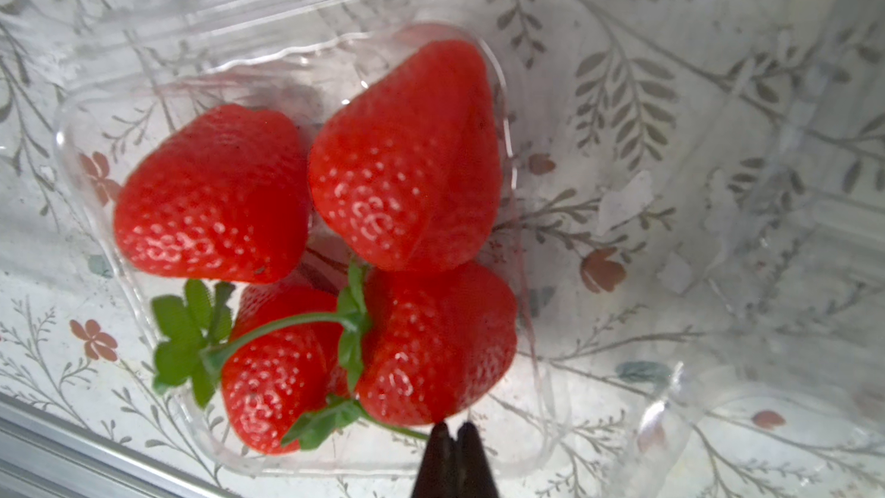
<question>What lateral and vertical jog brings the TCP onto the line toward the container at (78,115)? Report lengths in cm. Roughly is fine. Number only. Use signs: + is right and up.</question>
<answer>(-11, 6)</answer>
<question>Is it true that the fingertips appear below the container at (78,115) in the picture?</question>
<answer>yes</answer>
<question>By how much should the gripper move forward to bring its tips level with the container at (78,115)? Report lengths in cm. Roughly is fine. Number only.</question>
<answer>5</answer>
